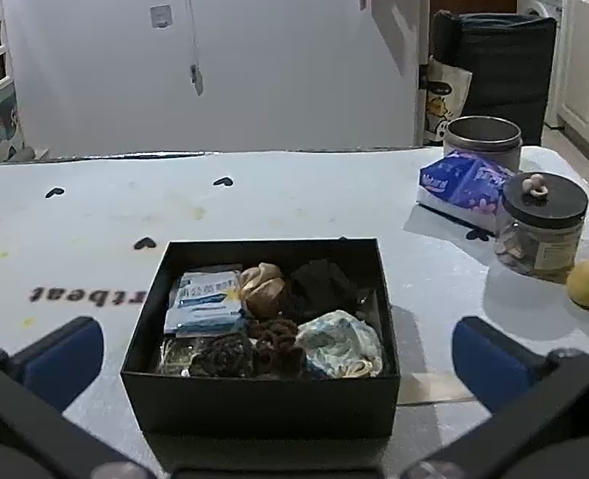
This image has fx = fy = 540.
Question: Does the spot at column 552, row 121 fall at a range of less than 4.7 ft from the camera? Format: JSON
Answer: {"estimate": false}

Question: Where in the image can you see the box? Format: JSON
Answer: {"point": [264, 400]}

